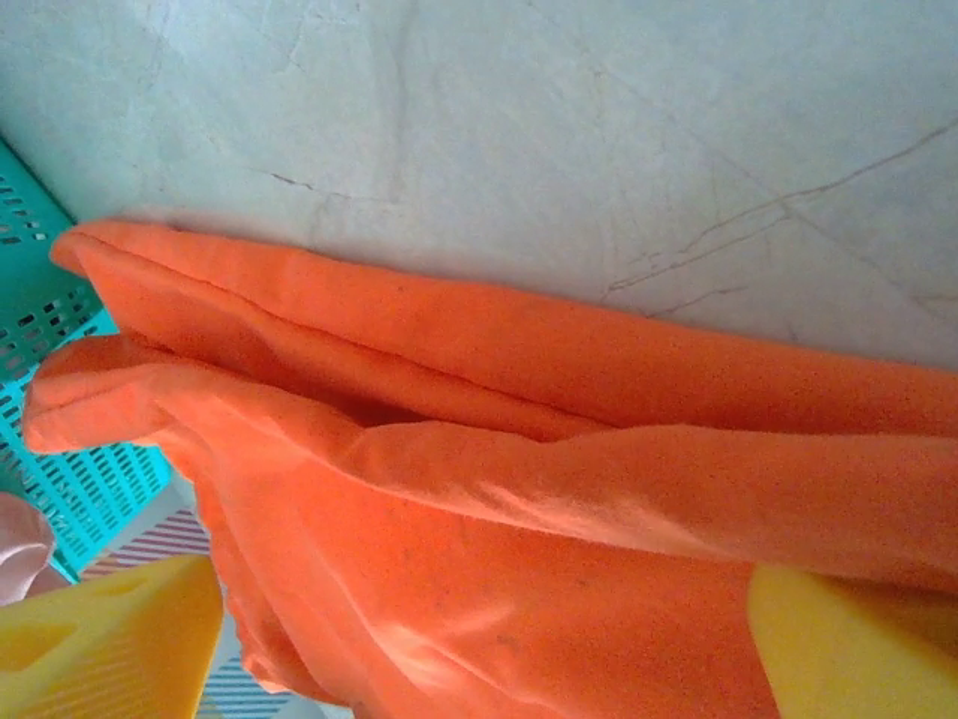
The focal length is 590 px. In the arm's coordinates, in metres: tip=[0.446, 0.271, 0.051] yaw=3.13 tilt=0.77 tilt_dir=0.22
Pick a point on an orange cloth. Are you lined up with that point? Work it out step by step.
Orange cloth: at (487, 501)
Spot straight below the gripper: (528, 539)
Gap right in the image ≈ -0.009 m
Gap up in the image ≈ 0.004 m
Image right, in the arm's axes = (cos(yaw), sin(yaw)) = (cos(3.13), sin(3.13)) = (-1.000, 0.012)
Image up, in the arm's axes = (-sin(yaw), cos(yaw)) = (-0.012, -1.000)
Move = gap right · image right + gap up · image up = -0.009 · (-1.000, 0.012) + 0.004 · (-0.012, -1.000) = (0.009, -0.004) m
Target = tip + move = (0.446, 0.271) + (0.009, -0.004) = (0.455, 0.267) m
Length of the move = √(0.009² + (-0.004)²) = 0.010 m
Lined up (within 0.02 m)? 0.010 < 0.02, so yes
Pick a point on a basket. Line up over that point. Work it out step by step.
Basket: at (95, 490)
Spot straight below the gripper: (528, 539)
Gap right in the image ≈ -0.360 m
Gap up in the image ≈ -0.231 m (measured in the arm's xy plane; from this camera angle, the point appears above the landing spot)
Image right, in the arm's axes = (cos(yaw), sin(yaw)) = (cos(3.13), sin(3.13)) = (-1.000, 0.012)
Image up, in the arm's axes = (-sin(yaw), cos(yaw)) = (-0.012, -1.000)
Move = gap right · image right + gap up · image up = -0.360 · (-1.000, 0.012) + (-0.231) · (-0.012, -1.000) = (0.363, 0.227) m
Target = tip + move = (0.446, 0.271) + (0.363, 0.227) = (0.809, 0.498) m
Length of the move = √(0.363² + 0.227²) = 0.428 m
Lined up already (within 0.02 m)? 0.428 ≥ 0.02, so no
